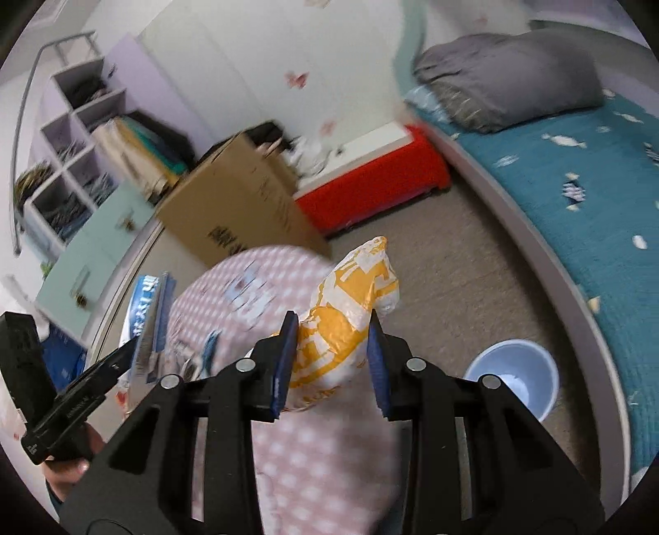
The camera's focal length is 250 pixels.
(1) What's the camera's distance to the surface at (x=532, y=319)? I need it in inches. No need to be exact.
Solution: Around 26 in.
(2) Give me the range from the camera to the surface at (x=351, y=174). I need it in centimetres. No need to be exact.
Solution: Around 121 cm.
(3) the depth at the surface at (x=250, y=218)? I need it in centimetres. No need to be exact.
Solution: Around 96 cm.
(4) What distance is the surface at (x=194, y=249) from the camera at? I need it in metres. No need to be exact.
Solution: Around 1.05 m.
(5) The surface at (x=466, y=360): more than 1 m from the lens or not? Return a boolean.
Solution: False
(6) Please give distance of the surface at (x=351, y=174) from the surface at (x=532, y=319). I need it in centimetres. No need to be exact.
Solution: Around 103 cm.
